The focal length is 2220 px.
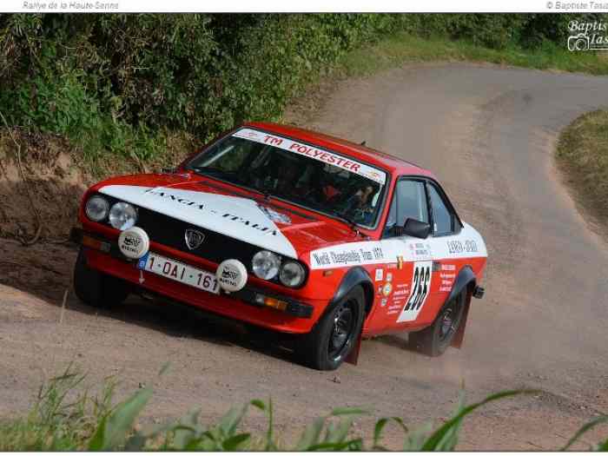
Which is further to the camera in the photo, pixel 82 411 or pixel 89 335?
pixel 89 335

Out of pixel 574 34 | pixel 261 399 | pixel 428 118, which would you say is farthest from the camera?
pixel 574 34

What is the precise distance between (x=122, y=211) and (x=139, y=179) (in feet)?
4.10

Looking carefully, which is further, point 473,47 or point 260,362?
point 473,47

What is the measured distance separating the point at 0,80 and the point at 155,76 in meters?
5.18

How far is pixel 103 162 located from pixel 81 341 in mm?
13202

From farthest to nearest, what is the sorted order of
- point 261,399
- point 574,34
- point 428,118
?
point 574,34
point 428,118
point 261,399

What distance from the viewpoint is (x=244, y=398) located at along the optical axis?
1389 cm

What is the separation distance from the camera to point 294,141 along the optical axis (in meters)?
19.1

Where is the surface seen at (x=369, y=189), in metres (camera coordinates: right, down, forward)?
(0.55, -0.32, 18.52)

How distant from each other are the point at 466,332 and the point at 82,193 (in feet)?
16.8

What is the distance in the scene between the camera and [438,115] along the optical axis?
172ft

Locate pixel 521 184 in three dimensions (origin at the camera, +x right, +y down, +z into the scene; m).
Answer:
(4.29, -0.86, 43.72)

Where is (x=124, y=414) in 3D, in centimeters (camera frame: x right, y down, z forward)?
(-71, 74, 876)

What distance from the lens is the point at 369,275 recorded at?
56.3ft

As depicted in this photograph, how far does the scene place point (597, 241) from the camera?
37031 millimetres

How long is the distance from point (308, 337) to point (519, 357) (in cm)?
635

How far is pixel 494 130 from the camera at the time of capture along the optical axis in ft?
174

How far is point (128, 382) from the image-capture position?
13547 mm

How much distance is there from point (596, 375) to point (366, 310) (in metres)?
4.56

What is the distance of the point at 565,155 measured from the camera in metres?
51.6

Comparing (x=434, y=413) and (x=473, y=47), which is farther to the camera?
(x=473, y=47)

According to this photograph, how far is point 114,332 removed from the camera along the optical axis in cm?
1634
